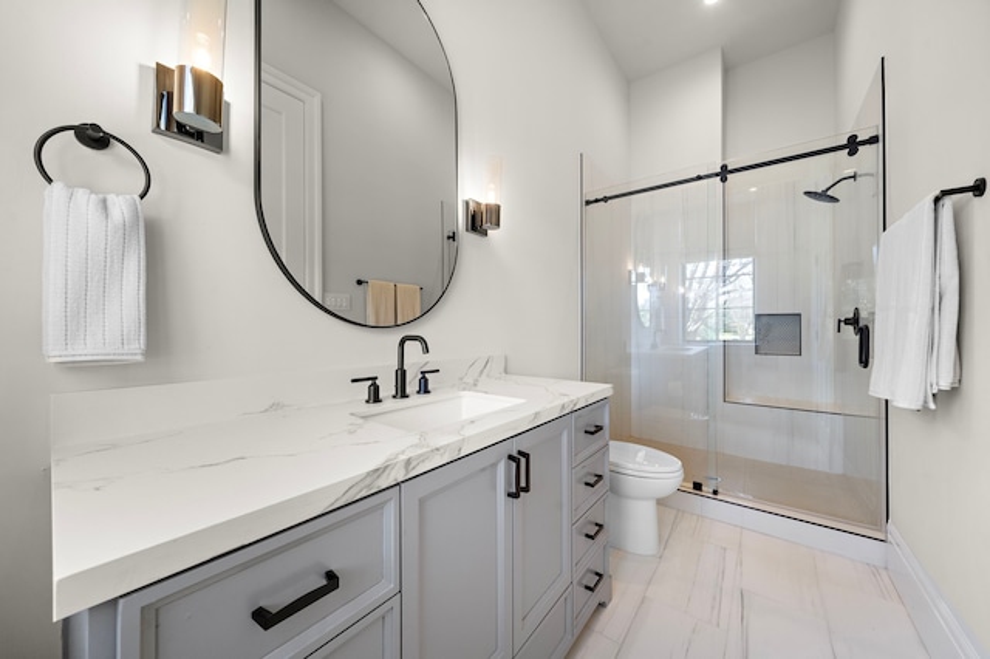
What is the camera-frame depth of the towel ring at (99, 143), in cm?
80.5
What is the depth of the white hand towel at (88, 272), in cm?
77.3
